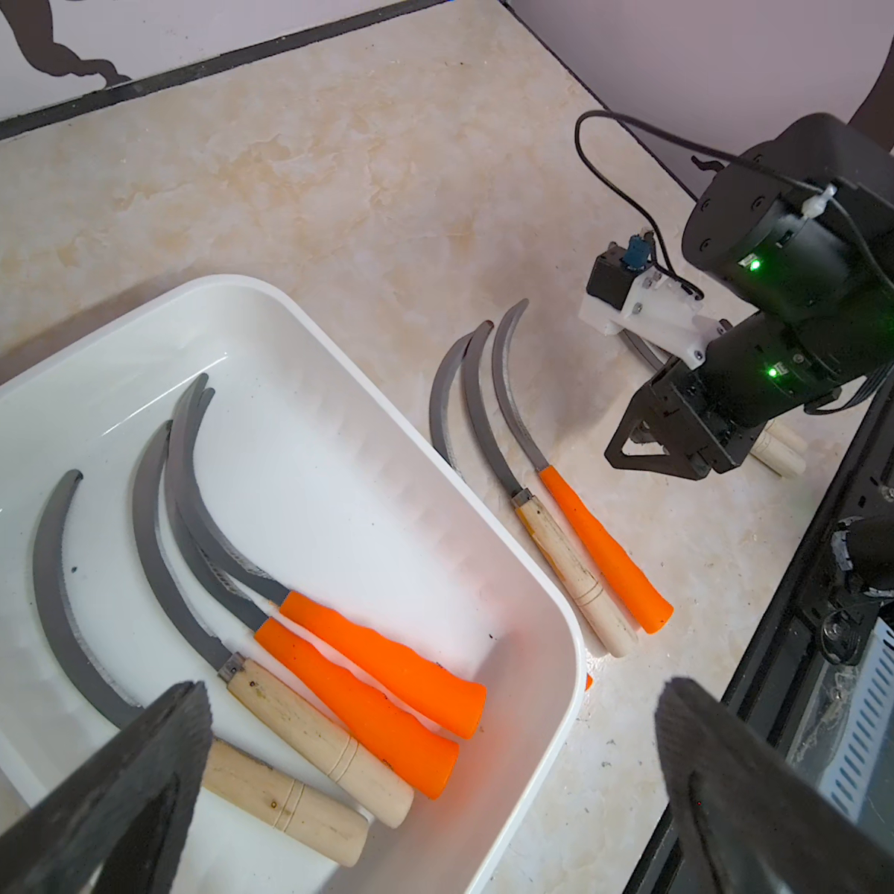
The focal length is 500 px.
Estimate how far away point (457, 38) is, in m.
0.626
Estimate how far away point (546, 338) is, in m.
0.485
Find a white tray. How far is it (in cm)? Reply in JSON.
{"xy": [335, 498], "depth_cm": 37.0}
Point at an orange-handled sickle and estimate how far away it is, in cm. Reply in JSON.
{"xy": [648, 606], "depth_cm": 38.8}
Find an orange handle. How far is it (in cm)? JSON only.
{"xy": [419, 755], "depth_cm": 30.5}
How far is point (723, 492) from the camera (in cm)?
47.7
